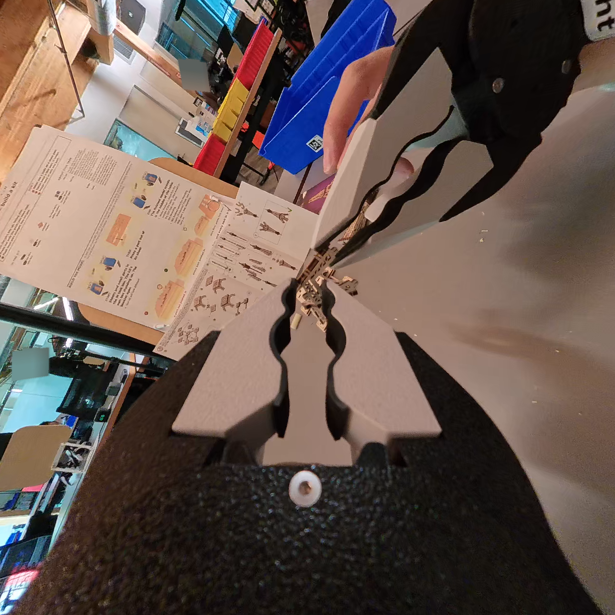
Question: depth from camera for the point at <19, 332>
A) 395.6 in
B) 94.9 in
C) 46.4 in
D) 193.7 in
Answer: D) 193.7 in

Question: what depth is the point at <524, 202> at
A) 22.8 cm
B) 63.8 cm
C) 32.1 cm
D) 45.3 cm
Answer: A) 22.8 cm

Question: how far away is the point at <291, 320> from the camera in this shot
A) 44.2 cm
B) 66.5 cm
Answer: A) 44.2 cm

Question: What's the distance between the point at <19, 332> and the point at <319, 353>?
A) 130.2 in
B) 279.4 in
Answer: B) 279.4 in

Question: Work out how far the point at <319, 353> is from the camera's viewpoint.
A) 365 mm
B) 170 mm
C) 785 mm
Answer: A) 365 mm

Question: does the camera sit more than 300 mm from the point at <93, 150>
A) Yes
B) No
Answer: A) Yes

